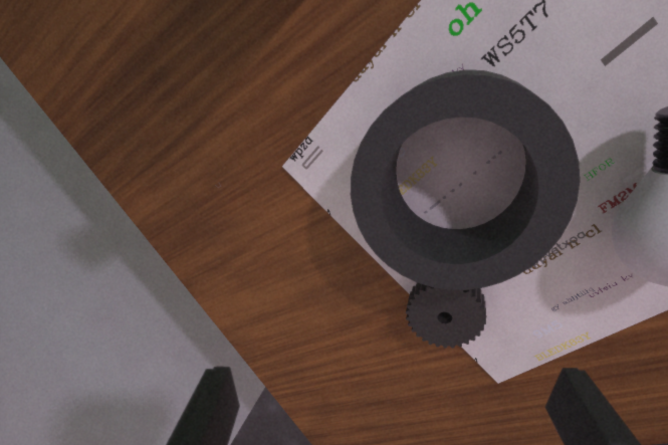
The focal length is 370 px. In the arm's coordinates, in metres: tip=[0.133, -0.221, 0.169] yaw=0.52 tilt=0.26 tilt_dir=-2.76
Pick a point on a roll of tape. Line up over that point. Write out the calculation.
Roll of tape: at (489, 240)
Going straight down, the gripper lands at: (433, 212)
Error right in the image ≈ 0.034 m
Error up in the image ≈ -0.002 m
Image right, in the arm's axes = (cos(yaw), sin(yaw)) = (cos(0.52), sin(0.52)) = (0.868, 0.497)
Image up, in the arm's axes = (-sin(yaw), cos(yaw)) = (-0.497, 0.868)
Move = error right * image right + error up * image up = 0.034 * (0.868, 0.497) + (-0.002) * (-0.497, 0.868) = (0.031, 0.015) m
Goal = tip + move = (0.133, -0.221) + (0.031, 0.015) = (0.164, -0.206) m
Length of the move = sqrt(0.031^2 + 0.015^2) = 0.034 m
Already lined up (within 0.02 m)? 0.034 >= 0.02, so no
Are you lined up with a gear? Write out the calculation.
Gear: at (444, 323)
Going straight down, the gripper lands at: (433, 212)
Error right in the image ≈ 0.017 m
Error up in the image ≈ -0.075 m
Image right, in the arm's axes = (cos(yaw), sin(yaw)) = (cos(0.52), sin(0.52)) = (0.868, 0.497)
Image up, in the arm's axes = (-sin(yaw), cos(yaw)) = (-0.497, 0.868)
Move = error right * image right + error up * image up = 0.017 * (0.868, 0.497) + (-0.075) * (-0.497, 0.868) = (0.052, -0.057) m
Goal = tip + move = (0.133, -0.221) + (0.052, -0.057) = (0.185, -0.278) m
Length of the move = sqrt(0.052^2 + (-0.057)^2) = 0.077 m
Lined up (within 0.02 m)? 0.077 >= 0.02, so no
